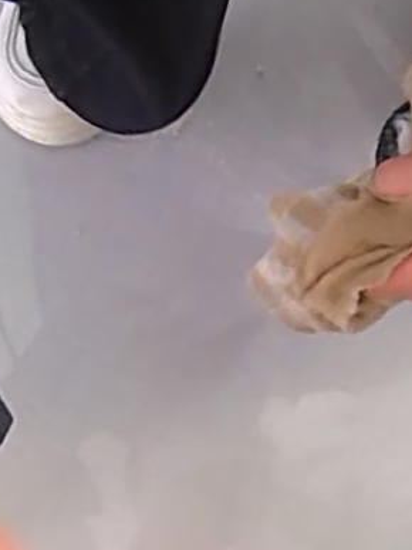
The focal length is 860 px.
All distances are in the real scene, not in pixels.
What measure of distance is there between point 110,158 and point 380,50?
0.21 m

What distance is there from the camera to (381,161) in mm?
447

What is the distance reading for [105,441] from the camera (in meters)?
0.52

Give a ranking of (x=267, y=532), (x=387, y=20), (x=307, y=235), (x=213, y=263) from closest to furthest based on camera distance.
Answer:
(x=307, y=235)
(x=267, y=532)
(x=213, y=263)
(x=387, y=20)

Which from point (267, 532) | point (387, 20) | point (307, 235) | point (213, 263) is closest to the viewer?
point (307, 235)

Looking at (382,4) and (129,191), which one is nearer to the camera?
(129,191)

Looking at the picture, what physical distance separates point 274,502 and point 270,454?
0.03 meters

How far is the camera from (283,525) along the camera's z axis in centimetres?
51.3

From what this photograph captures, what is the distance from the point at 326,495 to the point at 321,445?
0.03 metres

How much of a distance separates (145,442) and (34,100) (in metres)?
0.23

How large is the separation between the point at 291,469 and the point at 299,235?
6.24 inches

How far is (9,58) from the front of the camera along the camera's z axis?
0.57 meters

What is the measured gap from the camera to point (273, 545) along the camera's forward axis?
0.51 metres

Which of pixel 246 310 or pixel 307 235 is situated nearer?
pixel 307 235

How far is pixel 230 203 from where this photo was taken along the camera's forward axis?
58.0 centimetres

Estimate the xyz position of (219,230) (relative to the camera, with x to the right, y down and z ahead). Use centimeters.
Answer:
(0.9, -2.9, 57.4)

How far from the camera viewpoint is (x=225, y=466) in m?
0.52

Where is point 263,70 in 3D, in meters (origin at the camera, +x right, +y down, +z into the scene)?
(0.041, -0.144, 0.615)

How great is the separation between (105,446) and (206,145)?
215mm

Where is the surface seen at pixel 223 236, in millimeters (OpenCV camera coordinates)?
(12, -25, 572)

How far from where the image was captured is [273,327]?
21.56 inches

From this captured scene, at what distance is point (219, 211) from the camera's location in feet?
1.90

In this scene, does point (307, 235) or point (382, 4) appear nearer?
point (307, 235)
